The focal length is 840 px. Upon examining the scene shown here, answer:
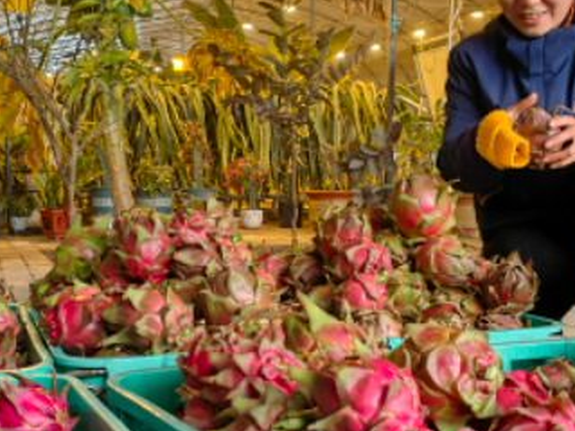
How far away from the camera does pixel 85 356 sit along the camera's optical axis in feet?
4.10

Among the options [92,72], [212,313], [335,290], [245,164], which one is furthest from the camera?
[245,164]

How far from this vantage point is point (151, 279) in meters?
1.38

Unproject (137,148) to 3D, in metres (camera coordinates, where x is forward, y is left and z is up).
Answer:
(7.03, 1.24, 0.55)

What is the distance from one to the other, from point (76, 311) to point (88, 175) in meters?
5.30

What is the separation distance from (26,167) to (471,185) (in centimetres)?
527

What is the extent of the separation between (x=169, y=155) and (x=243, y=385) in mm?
6257

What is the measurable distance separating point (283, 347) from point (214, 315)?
34 cm

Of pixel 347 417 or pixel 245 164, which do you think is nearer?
pixel 347 417

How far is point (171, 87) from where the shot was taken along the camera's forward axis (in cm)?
730

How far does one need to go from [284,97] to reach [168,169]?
10.7 ft

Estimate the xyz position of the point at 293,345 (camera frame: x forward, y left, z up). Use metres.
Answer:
(0.92, -0.01, -0.14)

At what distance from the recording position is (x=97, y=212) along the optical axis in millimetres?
6628

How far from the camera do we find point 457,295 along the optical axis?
150 cm

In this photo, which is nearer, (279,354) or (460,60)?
(279,354)

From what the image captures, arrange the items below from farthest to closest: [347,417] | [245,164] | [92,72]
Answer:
[245,164] > [92,72] > [347,417]

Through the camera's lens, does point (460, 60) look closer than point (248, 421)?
No

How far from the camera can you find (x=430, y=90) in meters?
4.87

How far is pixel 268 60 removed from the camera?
11.2 ft

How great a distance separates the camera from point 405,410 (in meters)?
0.71

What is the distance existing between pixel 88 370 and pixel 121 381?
0.05 meters

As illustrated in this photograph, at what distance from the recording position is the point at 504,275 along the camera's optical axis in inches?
59.3

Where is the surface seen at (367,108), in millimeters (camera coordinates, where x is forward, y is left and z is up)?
(7352, -701, 930)
